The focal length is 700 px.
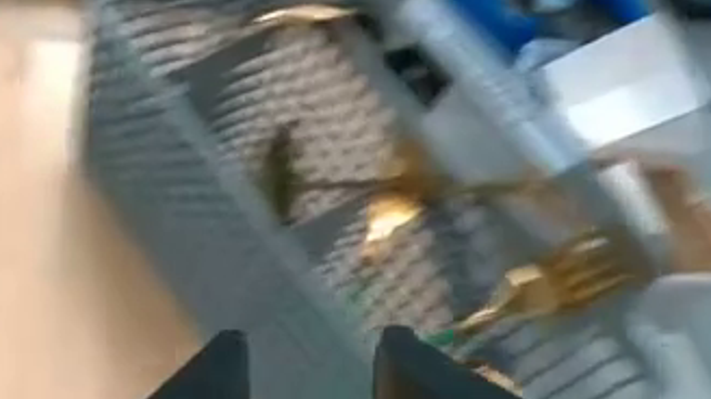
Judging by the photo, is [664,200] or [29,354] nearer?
[29,354]

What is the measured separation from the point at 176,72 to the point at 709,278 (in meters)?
1.578

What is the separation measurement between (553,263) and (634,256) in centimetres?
3.5

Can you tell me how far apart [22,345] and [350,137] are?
0.685 ft

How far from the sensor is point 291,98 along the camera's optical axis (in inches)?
15.13

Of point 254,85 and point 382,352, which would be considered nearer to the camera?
point 382,352

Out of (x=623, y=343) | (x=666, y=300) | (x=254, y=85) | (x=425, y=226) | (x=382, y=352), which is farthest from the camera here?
(x=666, y=300)

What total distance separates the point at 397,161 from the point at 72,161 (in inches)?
8.69

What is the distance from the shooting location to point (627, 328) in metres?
0.305

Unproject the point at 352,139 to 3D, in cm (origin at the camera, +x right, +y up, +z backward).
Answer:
(-0.3, 3.0, -36.6)

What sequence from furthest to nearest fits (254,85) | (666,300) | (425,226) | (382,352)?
(666,300) → (254,85) → (425,226) → (382,352)

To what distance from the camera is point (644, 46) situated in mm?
1891

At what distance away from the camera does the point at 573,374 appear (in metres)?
0.327

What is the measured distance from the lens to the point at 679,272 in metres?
1.681

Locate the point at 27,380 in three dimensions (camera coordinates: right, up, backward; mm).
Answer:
(-174, -96, -344)

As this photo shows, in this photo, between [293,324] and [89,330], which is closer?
[293,324]

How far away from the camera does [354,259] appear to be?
362 millimetres

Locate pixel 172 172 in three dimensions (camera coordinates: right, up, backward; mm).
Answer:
(-94, 14, -349)

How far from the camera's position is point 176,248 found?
379 mm

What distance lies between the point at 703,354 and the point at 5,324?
1.680 meters

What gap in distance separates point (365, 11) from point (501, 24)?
1.713 meters

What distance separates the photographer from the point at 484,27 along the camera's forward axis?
2.024 metres

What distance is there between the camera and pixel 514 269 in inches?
13.02
